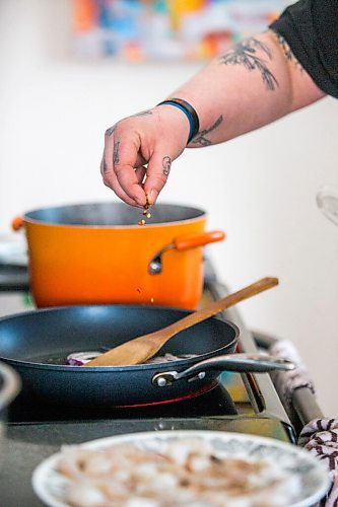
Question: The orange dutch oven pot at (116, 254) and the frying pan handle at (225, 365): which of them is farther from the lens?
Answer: the orange dutch oven pot

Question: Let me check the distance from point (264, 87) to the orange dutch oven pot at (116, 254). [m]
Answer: roughly 0.34 m

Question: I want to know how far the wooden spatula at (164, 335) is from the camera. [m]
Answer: roughly 1.68 m

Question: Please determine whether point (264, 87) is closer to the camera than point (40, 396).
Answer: no

